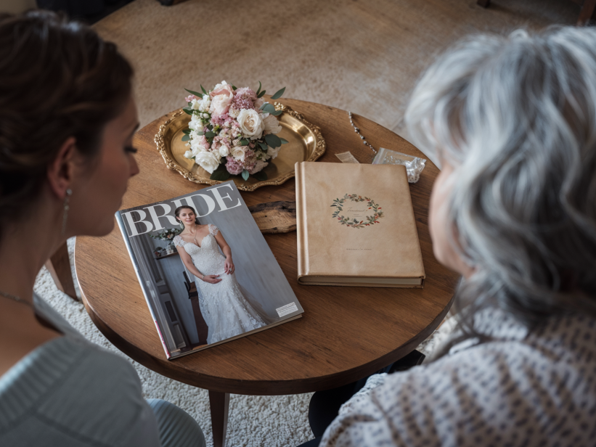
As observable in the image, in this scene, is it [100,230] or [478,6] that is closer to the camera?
[100,230]

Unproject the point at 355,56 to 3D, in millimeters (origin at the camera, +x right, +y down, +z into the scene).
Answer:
(282, -828, 2690)

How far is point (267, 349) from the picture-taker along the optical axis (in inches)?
40.0

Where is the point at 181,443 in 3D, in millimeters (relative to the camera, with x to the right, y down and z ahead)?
(-233, 439, 1070)

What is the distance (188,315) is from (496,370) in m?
0.58

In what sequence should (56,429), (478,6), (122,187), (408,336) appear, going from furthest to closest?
(478,6), (408,336), (122,187), (56,429)

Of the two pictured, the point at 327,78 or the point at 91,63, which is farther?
the point at 327,78

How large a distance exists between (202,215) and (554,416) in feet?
2.56

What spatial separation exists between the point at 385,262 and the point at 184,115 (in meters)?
0.70

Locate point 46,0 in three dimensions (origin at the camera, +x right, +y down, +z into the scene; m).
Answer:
(-1.16, -1.03, 2.45)

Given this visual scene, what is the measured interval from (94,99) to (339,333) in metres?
0.62

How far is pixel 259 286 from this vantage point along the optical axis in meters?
1.08

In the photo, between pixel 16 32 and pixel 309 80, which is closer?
pixel 16 32

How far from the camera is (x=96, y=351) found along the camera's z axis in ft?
2.39

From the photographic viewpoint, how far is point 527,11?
9.97ft

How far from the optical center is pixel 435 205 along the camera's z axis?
0.72 metres

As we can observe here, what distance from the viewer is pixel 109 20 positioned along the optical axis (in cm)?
273

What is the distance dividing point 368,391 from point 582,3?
98.8 inches

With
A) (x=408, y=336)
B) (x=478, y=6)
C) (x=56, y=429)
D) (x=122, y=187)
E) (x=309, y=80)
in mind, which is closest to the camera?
(x=56, y=429)

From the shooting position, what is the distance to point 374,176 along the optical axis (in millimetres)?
1288

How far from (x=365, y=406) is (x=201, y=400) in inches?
36.4

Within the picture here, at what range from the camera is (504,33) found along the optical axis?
0.78 meters

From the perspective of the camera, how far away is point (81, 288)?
1080 mm
